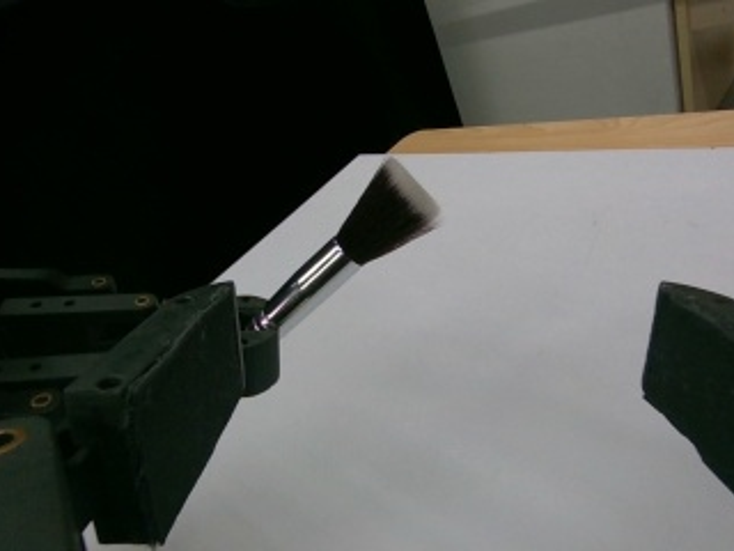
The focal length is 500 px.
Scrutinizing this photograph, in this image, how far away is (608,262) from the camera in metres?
0.31

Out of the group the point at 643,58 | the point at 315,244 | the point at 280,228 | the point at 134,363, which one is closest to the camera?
the point at 134,363

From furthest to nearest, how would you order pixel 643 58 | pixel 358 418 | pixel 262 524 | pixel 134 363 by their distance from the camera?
pixel 643 58 > pixel 358 418 > pixel 262 524 > pixel 134 363

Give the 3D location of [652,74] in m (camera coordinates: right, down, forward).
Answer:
(0.764, -0.537, 1.281)

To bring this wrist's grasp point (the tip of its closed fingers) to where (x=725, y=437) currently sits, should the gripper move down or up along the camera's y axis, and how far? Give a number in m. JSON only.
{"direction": "down", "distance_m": 0.017}

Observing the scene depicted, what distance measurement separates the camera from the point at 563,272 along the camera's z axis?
0.32 m

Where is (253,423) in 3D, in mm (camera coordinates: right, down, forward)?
(-77, 101, 344)

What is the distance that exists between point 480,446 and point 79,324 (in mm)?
189

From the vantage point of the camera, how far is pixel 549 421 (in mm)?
245

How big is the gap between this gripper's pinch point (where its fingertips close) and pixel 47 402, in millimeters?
111

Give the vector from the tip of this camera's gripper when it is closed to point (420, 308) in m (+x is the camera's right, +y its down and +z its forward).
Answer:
(0.023, 0.016, 0.246)

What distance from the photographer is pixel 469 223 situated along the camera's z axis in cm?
41.6

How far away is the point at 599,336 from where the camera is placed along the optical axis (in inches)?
10.65

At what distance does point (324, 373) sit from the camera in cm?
35.2

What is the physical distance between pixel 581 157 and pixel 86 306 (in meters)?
0.39

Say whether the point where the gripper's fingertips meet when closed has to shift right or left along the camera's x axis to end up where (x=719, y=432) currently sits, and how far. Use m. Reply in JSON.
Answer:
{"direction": "right", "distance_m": 0.041}

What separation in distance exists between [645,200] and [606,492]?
218 mm

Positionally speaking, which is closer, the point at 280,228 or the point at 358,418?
the point at 358,418

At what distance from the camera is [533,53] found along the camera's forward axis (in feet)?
4.80

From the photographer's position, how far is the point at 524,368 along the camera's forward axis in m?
0.28

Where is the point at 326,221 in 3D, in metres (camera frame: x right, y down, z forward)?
(-0.042, -0.058, 0.541)

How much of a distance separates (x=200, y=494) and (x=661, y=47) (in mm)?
1444

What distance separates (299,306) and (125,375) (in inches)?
4.07

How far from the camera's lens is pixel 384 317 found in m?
0.37

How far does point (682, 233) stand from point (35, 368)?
0.34m

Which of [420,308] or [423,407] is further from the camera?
[420,308]

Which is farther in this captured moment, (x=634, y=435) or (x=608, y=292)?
(x=608, y=292)
